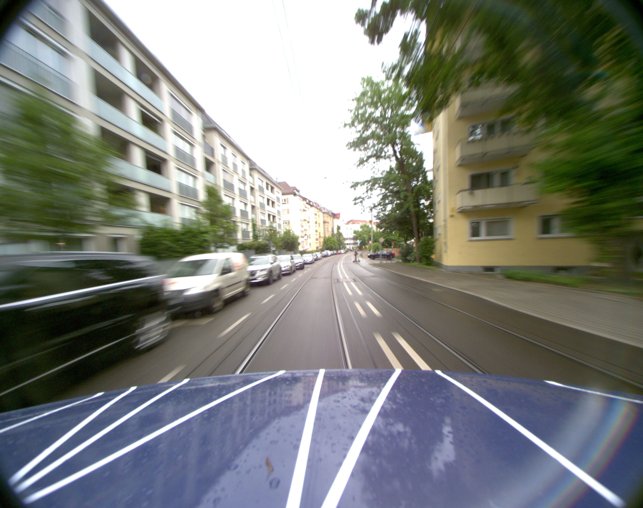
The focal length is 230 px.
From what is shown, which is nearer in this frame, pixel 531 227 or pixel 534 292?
pixel 534 292

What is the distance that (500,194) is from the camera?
1251 centimetres

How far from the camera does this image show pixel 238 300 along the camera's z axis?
9.21 metres

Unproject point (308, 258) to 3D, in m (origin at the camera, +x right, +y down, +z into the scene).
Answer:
(-2.12, 0.35, 32.90)

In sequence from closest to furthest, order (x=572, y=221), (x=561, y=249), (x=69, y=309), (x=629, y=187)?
(x=69, y=309), (x=629, y=187), (x=572, y=221), (x=561, y=249)

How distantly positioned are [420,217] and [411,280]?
54.5 ft

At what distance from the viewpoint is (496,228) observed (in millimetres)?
14078

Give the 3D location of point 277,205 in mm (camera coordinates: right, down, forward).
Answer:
(-9357, -10609, 47186)

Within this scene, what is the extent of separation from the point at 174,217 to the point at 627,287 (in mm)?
23225

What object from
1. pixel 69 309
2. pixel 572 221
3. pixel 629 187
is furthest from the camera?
pixel 572 221

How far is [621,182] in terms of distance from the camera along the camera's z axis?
22.0 ft

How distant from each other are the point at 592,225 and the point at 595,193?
1.28 meters

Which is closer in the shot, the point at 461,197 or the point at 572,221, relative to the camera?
the point at 572,221

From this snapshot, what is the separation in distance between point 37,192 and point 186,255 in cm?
697

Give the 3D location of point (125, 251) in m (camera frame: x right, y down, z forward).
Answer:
(-11.26, -0.28, 12.89)

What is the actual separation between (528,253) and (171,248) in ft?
68.3

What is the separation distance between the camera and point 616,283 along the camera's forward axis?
7.17 metres

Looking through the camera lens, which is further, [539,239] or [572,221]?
[539,239]

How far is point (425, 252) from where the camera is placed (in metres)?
19.4

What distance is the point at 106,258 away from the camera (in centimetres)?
1173

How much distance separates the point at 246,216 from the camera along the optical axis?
3121 cm

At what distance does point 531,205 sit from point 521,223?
1.51 metres

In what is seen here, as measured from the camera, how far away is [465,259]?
1452cm
